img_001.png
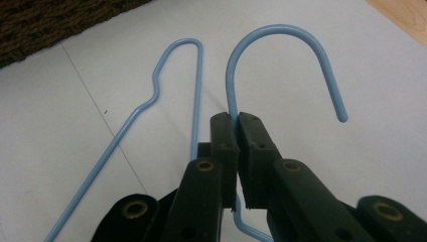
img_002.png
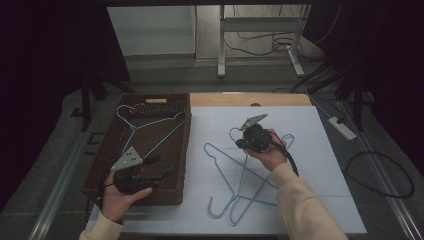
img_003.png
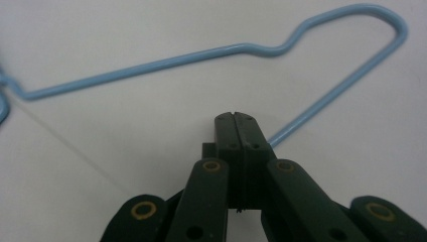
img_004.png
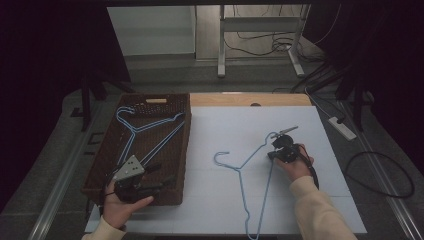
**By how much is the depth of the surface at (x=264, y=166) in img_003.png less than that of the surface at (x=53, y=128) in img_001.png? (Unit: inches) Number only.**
4.2

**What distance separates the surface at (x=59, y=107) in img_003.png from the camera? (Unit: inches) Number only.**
4.8

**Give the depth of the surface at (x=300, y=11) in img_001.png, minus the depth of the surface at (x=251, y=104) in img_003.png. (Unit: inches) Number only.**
4.6

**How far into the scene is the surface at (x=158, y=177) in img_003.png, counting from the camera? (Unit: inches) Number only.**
4.4

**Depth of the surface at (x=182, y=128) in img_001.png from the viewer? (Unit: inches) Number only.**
7.2

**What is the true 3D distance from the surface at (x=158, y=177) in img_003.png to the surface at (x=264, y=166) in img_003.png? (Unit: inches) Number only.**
2.4

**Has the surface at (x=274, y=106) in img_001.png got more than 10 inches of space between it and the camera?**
No.

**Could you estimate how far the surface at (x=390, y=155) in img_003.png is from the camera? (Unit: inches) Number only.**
4.3

